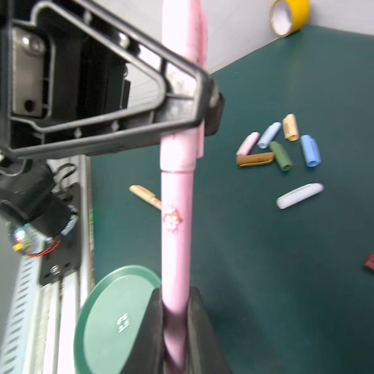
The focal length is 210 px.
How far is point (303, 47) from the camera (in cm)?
54.2
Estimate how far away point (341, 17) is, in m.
0.538
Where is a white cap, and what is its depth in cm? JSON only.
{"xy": [299, 196], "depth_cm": 28.1}
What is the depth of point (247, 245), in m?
0.272
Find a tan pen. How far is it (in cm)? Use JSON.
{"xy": [145, 196], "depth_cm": 36.9}
